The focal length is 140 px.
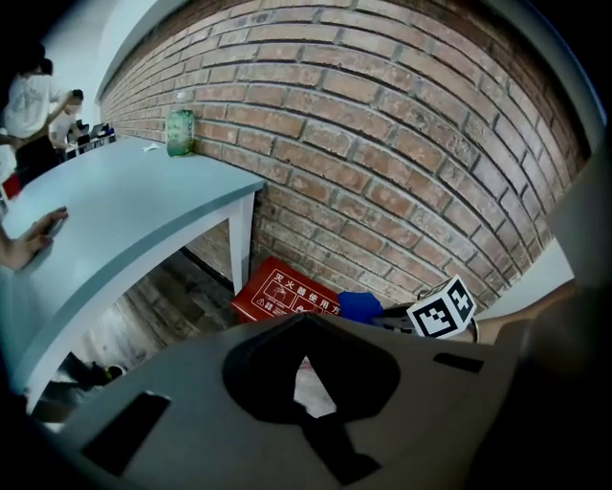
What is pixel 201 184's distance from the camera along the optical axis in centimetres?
26.0

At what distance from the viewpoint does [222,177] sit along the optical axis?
0.306 meters

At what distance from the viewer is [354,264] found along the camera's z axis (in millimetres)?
420

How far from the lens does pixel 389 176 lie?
267 millimetres

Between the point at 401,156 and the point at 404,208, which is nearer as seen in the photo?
the point at 401,156

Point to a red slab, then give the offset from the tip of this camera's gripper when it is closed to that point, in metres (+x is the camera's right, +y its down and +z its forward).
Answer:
(284,295), offset (-0.072, 0.089, 0.277)

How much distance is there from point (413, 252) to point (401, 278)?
0.334 ft

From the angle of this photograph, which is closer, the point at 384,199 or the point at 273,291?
the point at 384,199

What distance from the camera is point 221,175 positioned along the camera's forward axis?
31.3 cm

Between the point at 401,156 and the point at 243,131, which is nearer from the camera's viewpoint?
the point at 401,156

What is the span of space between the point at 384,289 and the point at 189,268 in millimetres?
1143

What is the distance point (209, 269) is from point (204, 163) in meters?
0.702

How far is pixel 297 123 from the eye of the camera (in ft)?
0.879

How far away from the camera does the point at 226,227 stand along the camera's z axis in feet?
1.799

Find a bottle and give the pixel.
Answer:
(180, 132)

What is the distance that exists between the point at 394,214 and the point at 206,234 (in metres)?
0.787

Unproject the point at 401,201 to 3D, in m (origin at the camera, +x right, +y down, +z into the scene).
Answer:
(0.210, -0.096, 0.284)

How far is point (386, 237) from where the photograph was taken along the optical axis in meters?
0.341

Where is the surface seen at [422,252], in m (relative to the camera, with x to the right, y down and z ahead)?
(0.303, 0.021, 0.324)
